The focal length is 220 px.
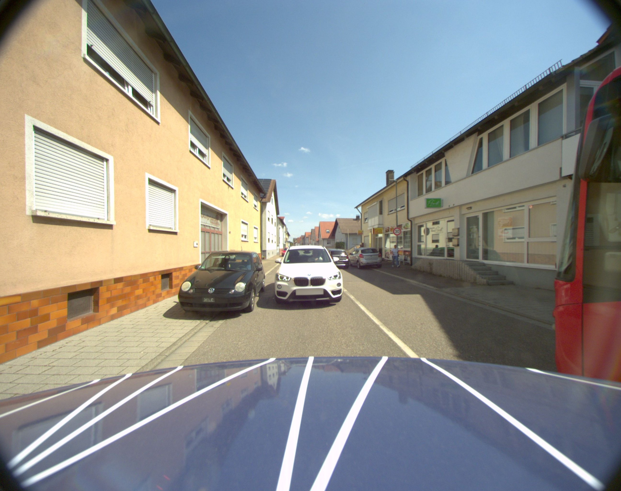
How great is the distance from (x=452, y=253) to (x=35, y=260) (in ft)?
47.9

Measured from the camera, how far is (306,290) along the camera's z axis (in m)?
5.33

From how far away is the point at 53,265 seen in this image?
3.45m

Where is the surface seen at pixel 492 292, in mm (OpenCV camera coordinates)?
(6585, 1609, 7929)

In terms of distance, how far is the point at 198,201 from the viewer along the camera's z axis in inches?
330

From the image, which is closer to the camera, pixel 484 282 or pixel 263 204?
pixel 484 282

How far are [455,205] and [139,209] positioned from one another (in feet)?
41.6

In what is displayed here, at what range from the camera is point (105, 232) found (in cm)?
430

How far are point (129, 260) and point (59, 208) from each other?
5.58 ft

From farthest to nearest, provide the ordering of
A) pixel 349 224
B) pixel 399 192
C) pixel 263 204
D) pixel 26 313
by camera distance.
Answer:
pixel 349 224 > pixel 263 204 > pixel 399 192 > pixel 26 313

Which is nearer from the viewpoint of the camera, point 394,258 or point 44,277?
point 44,277

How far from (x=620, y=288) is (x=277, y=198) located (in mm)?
35115

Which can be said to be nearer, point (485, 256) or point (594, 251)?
point (594, 251)

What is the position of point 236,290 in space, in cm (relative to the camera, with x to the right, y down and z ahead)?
(-168, 95, 483)

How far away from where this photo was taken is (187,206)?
24.9 feet

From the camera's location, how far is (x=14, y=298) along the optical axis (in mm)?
2980

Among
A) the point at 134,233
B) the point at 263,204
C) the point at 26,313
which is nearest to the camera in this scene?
the point at 26,313

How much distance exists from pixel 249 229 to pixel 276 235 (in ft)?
61.3

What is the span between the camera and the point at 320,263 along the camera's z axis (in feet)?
25.8

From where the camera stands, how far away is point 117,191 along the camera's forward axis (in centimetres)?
467

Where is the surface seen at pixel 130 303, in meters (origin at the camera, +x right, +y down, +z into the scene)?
(-4.10, 1.26, 4.93)

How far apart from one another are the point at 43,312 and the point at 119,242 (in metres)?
1.84

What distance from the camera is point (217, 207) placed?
1044 centimetres
